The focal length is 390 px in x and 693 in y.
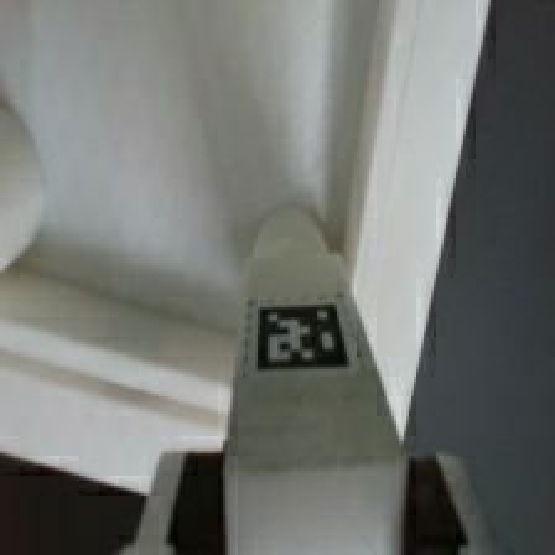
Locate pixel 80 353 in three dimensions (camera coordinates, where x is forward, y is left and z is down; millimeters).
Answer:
(137, 70, 16)

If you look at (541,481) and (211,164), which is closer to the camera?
(211,164)

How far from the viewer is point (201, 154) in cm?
15.0

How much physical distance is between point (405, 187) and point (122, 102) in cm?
10.3

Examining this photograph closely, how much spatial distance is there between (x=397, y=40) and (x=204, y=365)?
91 millimetres

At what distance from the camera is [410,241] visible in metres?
0.130

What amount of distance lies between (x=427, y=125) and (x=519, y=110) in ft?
0.177

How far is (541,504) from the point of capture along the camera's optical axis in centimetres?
18.7

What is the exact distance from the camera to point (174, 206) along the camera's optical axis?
0.153 m

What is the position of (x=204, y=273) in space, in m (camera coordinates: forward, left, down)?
(0.159, 0.031, 0.000)

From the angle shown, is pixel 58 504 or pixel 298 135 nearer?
pixel 298 135

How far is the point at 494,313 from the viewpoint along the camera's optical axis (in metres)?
0.167

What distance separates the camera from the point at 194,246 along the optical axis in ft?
0.513

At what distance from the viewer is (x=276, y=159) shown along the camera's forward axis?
15.1 cm

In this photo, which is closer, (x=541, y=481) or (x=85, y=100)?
(x=85, y=100)

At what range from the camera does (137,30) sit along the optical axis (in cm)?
14.1

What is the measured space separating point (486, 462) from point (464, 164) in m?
0.081

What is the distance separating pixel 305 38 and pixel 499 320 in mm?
106

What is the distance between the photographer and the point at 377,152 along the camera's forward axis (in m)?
0.124

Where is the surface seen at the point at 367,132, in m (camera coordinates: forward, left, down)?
(0.134, -0.030, -0.027)

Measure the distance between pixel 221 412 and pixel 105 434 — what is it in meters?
0.042
